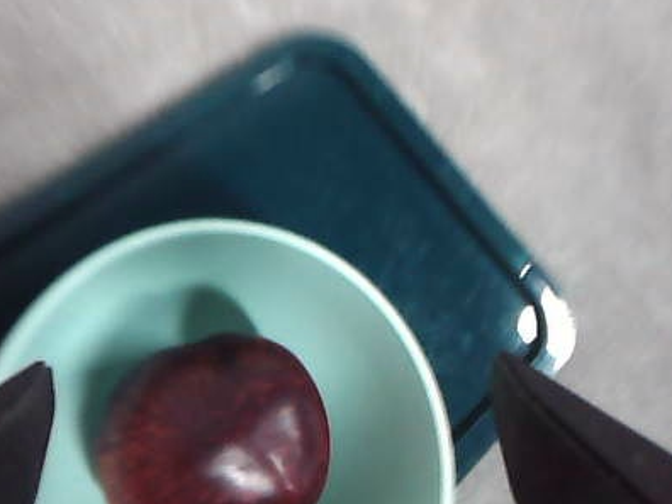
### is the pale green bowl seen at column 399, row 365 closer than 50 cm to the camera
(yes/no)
Yes.

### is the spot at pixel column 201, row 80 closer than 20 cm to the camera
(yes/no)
No.

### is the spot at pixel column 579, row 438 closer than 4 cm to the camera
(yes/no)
No.

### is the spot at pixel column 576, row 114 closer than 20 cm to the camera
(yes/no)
No.

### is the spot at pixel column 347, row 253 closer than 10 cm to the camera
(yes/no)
No.

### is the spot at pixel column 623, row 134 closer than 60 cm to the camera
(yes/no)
Yes.

